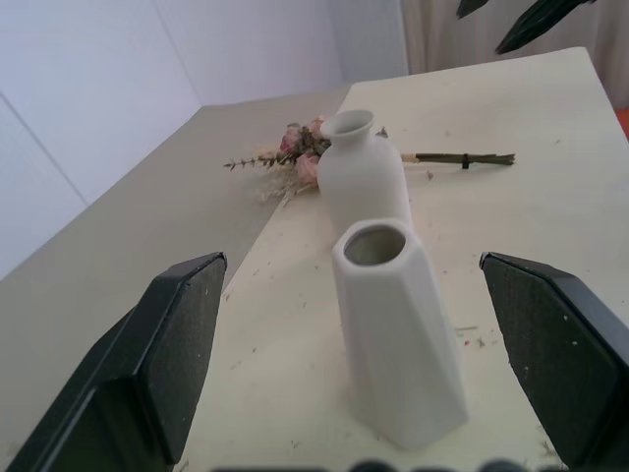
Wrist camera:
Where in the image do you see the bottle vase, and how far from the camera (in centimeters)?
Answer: (x=363, y=171), 31.5 cm
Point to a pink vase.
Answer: I can't spot any pink vase.
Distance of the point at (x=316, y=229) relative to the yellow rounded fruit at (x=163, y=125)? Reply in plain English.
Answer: I can't tell, because I don't see any yellow rounded fruit.
